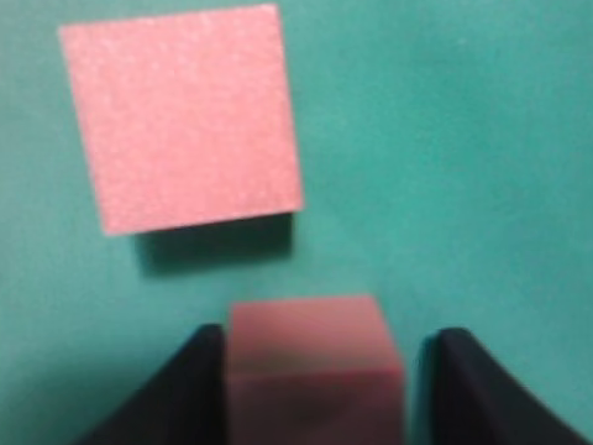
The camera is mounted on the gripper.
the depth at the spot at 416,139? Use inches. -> 4.7
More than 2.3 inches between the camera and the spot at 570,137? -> Yep.
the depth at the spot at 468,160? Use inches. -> 4.8
